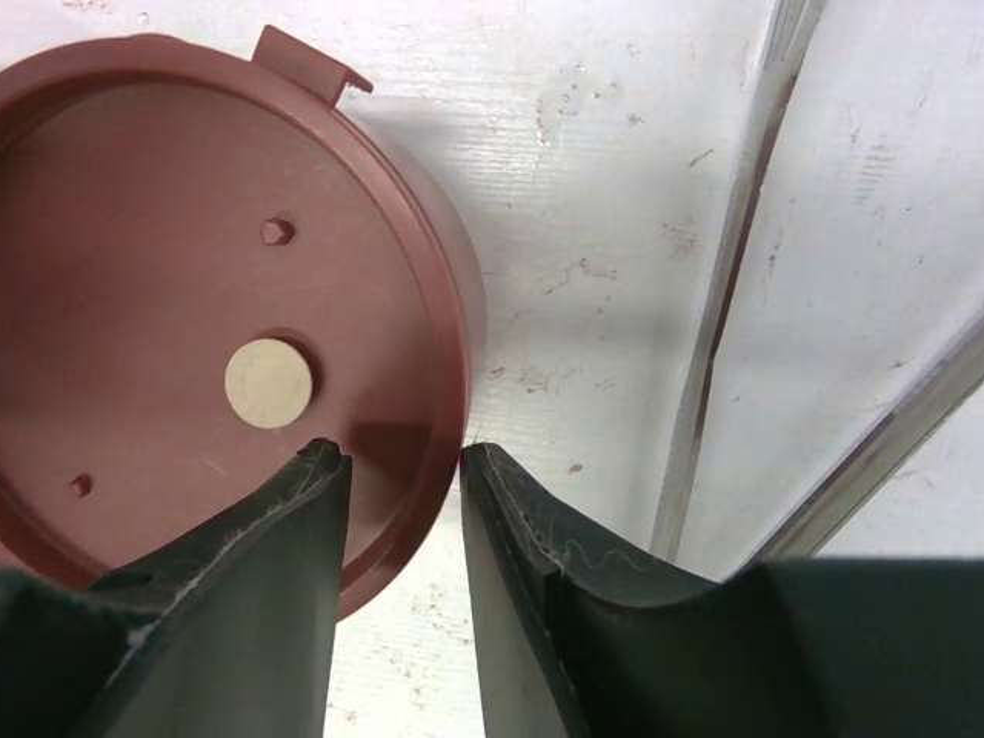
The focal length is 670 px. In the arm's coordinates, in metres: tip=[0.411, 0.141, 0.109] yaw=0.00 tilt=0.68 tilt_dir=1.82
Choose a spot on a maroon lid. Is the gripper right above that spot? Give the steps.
Maroon lid: at (154, 216)
Where the gripper would land: (404, 444)
Error right in the image ≈ -0.061 m
Error up in the image ≈ 0.051 m
Image right, in the arm's axes = (cos(yaw), sin(yaw)) = (cos(0.00), sin(0.00)) = (1.000, 0.000)
Image up, in the arm's axes = (-sin(yaw), cos(yaw)) = (0.000, 1.000)
Move = error right × image right + error up × image up = -0.061 × (1.000, 0.000) + 0.051 × (0.000, 1.000) = (-0.061, 0.051) m
Target = tip + move = (0.411, 0.141) + (-0.061, 0.051) = (0.350, 0.192) m
Distance to move = √((-0.061)² + 0.051²) = 0.080 m
Lined up (within 0.02 m)? 0.080 ≥ 0.02, so no
